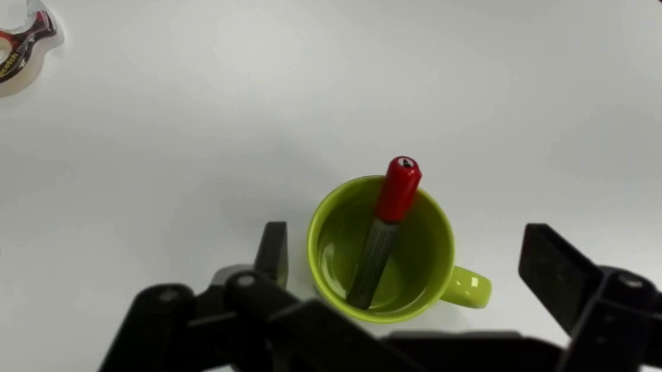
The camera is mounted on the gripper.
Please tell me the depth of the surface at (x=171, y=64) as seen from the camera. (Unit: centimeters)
around 37.4 cm
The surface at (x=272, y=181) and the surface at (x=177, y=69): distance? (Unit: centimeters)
around 13.0 cm
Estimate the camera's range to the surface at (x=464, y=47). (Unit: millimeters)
around 388 mm
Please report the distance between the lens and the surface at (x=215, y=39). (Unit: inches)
around 15.0 in
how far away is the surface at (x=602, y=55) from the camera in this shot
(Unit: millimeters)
around 391 mm
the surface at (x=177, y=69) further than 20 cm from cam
yes
